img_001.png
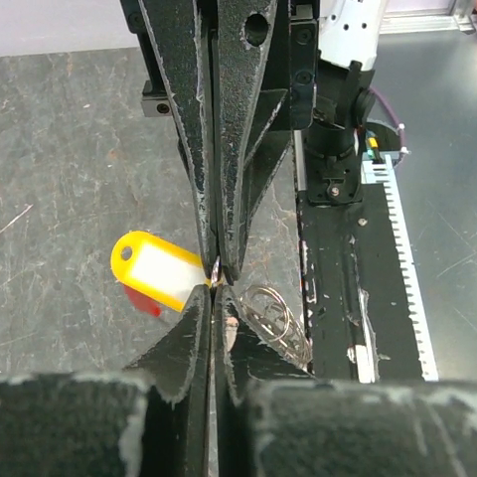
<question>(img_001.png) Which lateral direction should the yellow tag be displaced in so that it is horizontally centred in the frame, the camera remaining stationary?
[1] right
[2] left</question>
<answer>1</answer>
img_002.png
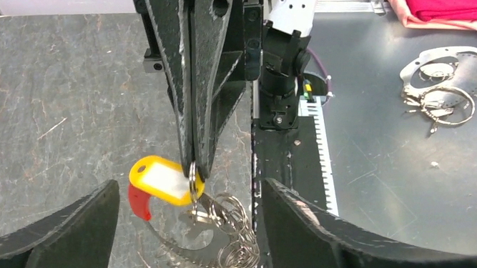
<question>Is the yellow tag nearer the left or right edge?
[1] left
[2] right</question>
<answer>1</answer>
